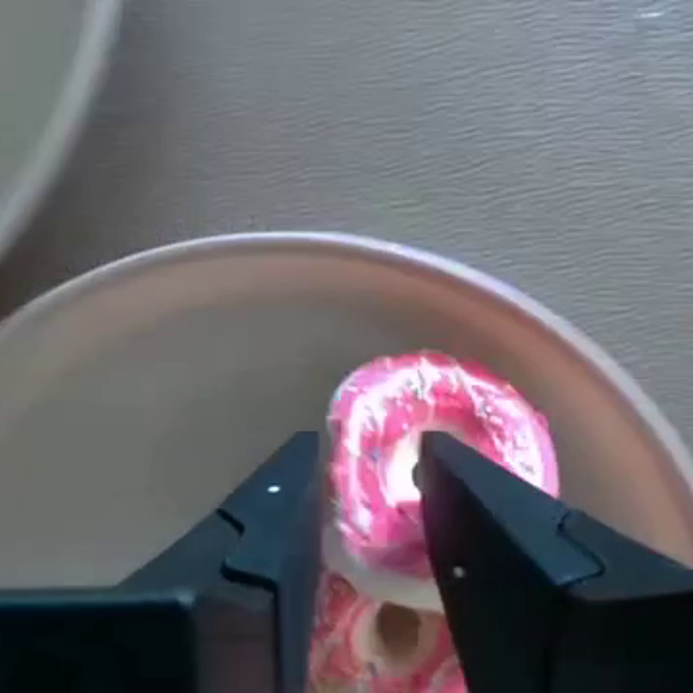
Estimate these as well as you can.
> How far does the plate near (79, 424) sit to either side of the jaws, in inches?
About 2.4 inches left.
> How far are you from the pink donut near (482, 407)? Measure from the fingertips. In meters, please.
Approximately 0.019 meters.
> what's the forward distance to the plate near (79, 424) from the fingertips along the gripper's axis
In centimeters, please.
Approximately 1.9 centimeters.
